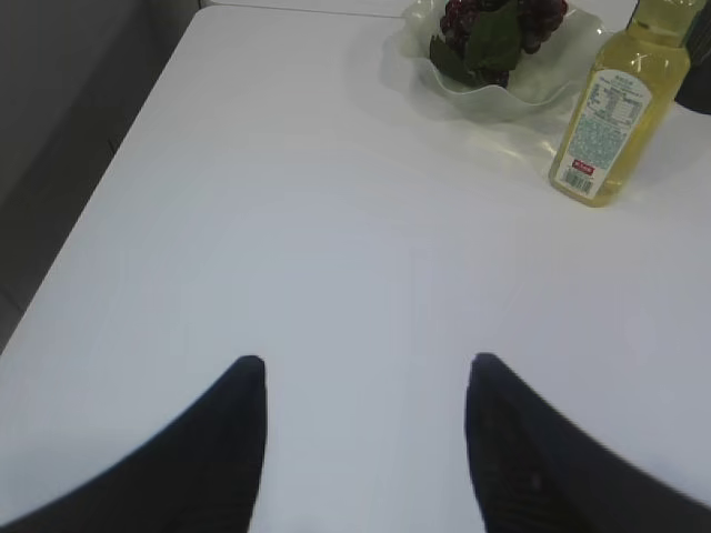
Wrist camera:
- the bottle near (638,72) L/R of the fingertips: Right.
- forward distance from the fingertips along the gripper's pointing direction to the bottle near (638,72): 30.2cm.
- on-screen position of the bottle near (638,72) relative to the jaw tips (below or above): Above.
